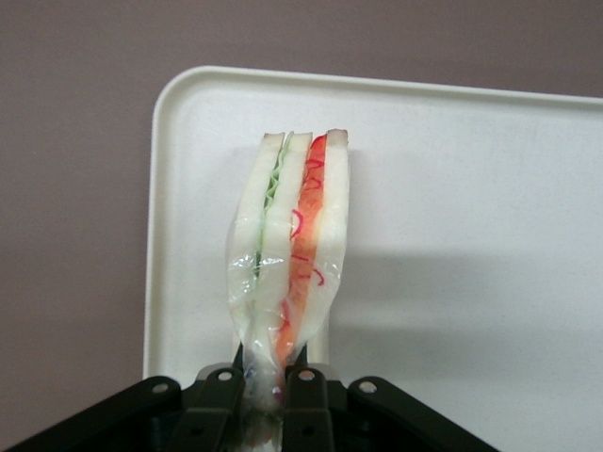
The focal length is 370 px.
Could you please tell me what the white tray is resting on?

A plain brownish surface

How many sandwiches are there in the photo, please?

One

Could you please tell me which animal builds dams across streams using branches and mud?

The beaver

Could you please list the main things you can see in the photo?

A wrapped sandwich, a white tray, a brownish surface and a black gripper

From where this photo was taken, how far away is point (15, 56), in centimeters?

The camera is 22.4 cm from point (15, 56).

